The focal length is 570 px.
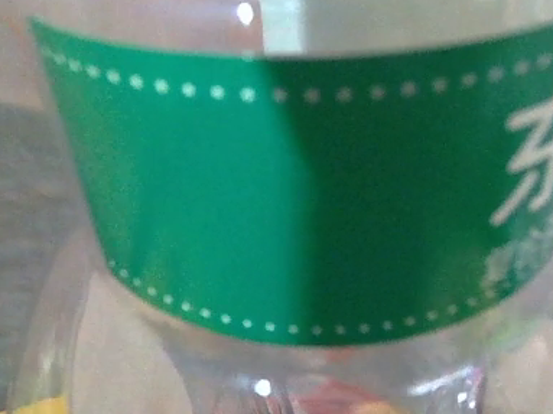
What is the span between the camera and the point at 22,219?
546 millimetres

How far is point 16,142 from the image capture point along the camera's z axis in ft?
1.983

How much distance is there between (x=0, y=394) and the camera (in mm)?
445

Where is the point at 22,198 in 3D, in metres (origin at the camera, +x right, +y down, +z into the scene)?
(-0.249, -0.009, 0.562)

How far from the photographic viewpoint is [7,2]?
0.558 metres

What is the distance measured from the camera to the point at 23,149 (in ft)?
1.971

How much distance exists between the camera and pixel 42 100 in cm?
64.7

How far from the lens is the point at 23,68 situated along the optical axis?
2.026ft

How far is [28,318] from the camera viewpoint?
1.605 feet

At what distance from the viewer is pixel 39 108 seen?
0.644 meters
